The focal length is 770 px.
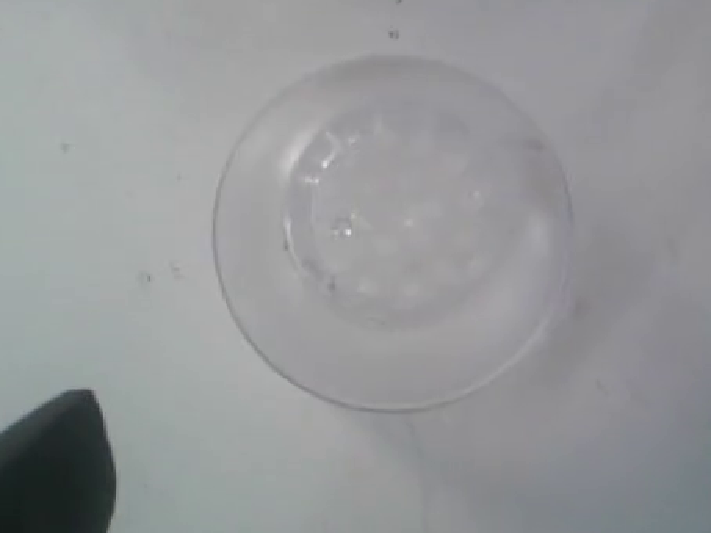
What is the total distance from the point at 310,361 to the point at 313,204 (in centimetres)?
4.2

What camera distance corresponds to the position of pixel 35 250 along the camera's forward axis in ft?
0.685

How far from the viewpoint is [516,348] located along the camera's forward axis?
0.673 feet

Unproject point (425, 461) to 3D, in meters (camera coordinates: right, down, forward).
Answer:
(0.018, 0.051, 0.204)

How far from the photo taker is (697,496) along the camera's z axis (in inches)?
7.95

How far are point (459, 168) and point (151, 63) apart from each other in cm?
8.8

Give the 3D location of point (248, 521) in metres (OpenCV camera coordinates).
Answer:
(-0.028, 0.066, 0.204)

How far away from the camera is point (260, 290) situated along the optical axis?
0.207 m

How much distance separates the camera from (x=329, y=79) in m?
0.210

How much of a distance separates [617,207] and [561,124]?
2.7 cm

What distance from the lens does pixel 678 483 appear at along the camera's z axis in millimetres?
202

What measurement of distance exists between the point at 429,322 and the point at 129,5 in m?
0.118

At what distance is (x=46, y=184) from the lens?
0.688ft

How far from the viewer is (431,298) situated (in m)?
0.206

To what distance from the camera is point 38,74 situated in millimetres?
211

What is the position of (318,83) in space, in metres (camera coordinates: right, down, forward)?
(-0.010, -0.050, 0.210)

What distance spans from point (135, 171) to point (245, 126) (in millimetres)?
31

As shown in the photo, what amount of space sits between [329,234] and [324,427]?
51 millimetres
